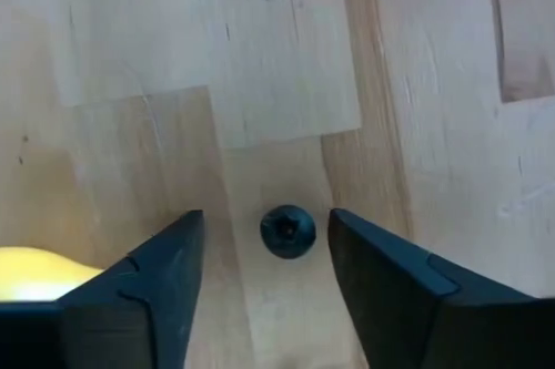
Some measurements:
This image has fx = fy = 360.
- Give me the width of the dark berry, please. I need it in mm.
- roughly 17 mm
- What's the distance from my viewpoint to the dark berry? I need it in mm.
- roughly 107 mm
